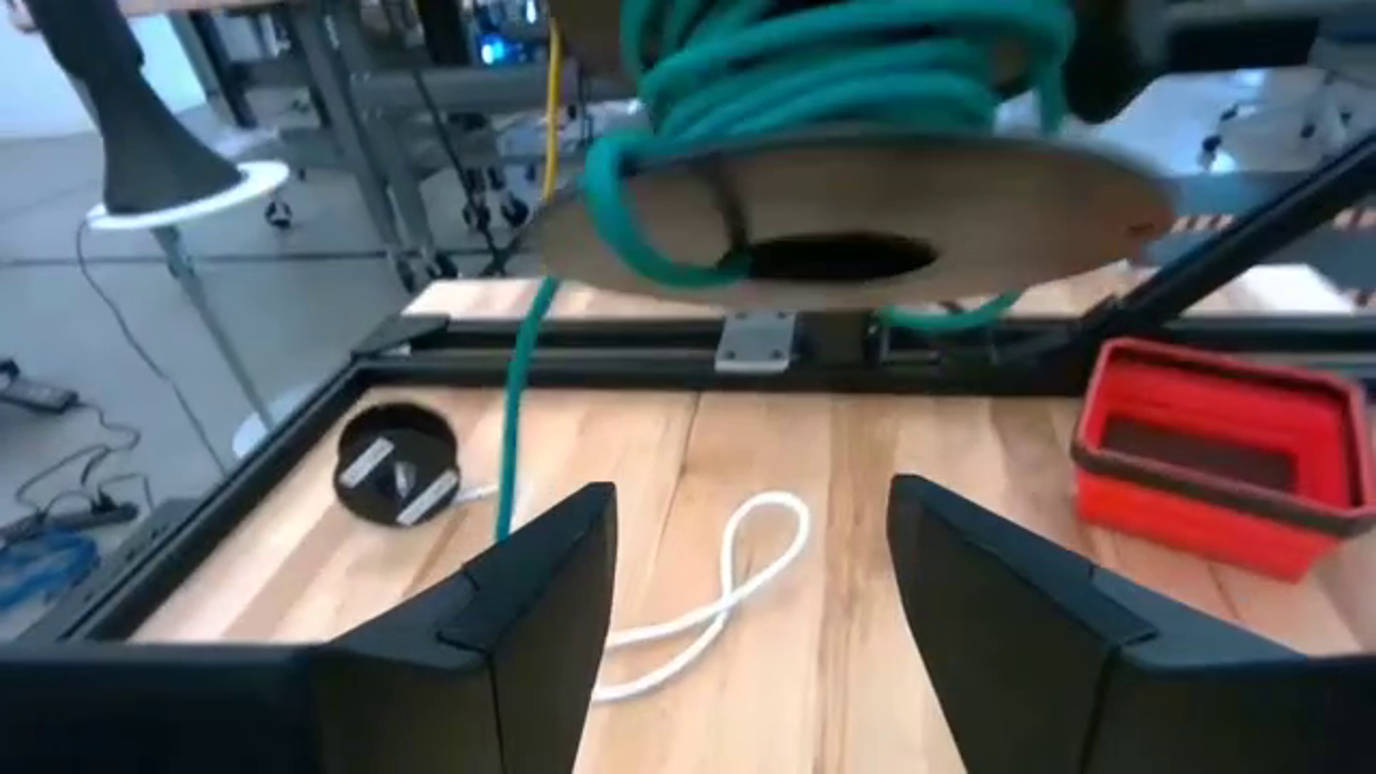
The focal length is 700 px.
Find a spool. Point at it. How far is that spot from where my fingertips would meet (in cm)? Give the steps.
Where the fingertips would meet: pixel (758, 515), depth ~ 11.0 cm
Spool: pixel (398, 480), depth ~ 39.3 cm
Forward = object depth - fingertip depth = 39.3 - 11.0 = 28.3 cm
Right of the fingertips ~ -17.7 cm
Down from the fingertips ~ 3.0 cm
Total distance = sqrt(forward**2 + right**2 + down**2) = sqrt(28.3**2 + (-17.7)**2 + 3.0**2) = 33.5 cm
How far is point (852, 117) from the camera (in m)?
0.063
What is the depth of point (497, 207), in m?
2.792
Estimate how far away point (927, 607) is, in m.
0.092
